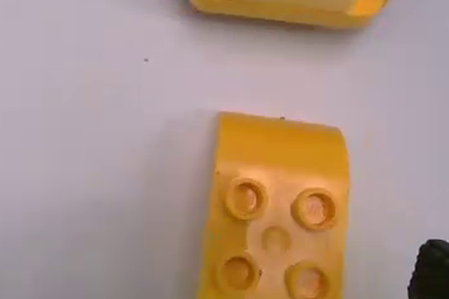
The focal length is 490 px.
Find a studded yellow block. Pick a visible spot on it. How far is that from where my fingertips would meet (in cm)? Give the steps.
Where the fingertips would meet: at (177, 271), depth ≈ 9.5 cm
Studded yellow block: at (274, 236), depth ≈ 11.1 cm
Ahead = object depth - fingertip depth = 11.1 - 9.5 = 1.6 cm
Right of the fingertips ≈ 2.2 cm
Down from the fingertips ≈ -0.2 cm
Distance = √(ahead² + right² + down²) = √(1.6² + 2.2² + (-0.2)²) = 2.7 cm
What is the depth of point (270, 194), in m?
0.114
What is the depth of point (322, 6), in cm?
12.4
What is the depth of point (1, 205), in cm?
13.4
